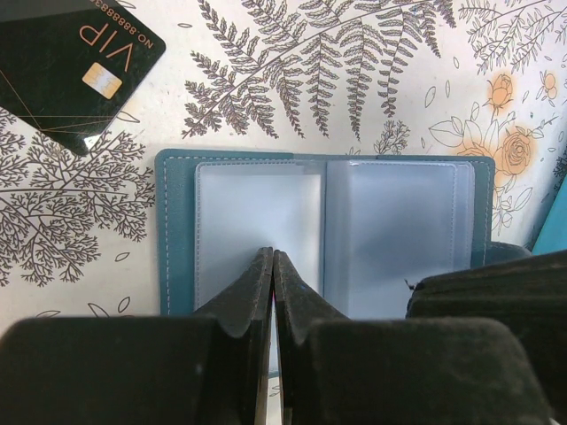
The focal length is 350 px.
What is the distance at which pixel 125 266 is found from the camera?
13.6 cm

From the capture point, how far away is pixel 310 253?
0.526 feet

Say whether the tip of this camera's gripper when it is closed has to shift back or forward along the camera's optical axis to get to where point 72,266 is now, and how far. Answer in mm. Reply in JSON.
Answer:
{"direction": "back", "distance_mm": 20}

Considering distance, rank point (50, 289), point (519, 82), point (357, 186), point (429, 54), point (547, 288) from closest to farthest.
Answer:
point (547, 288), point (50, 289), point (357, 186), point (429, 54), point (519, 82)

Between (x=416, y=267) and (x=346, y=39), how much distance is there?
0.11 m

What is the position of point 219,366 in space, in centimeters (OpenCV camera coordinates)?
(-0.6, 1.6, 3.6)

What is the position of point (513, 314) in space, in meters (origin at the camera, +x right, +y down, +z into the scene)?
(0.057, 0.024, 0.083)

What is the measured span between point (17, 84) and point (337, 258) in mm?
141

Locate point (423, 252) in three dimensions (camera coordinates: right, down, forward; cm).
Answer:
(7.0, 1.8, 16.6)

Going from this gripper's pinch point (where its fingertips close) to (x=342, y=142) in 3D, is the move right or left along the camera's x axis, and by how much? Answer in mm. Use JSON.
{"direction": "right", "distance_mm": 33}

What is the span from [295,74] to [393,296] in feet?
0.38

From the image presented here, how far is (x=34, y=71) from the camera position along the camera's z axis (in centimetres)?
11.8

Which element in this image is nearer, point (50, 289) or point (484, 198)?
point (50, 289)

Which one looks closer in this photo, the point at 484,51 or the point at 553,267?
the point at 553,267

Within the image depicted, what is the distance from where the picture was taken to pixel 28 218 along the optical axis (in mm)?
122

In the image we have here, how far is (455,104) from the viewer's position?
0.625ft

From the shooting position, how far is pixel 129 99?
0.426 ft

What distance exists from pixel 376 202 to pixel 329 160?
30mm

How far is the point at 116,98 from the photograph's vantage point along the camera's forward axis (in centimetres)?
12.8

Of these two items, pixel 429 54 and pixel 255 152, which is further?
pixel 429 54

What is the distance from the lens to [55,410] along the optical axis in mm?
29

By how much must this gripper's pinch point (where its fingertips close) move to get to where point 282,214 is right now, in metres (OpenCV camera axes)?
(0.004, -0.018, 0.002)

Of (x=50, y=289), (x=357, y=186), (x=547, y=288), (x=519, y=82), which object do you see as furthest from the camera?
(x=519, y=82)

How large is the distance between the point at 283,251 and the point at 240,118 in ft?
0.20

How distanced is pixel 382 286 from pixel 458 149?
9.2cm

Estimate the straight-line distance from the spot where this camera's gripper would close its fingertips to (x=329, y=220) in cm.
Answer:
3.3

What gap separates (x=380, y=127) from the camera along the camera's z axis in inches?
6.83
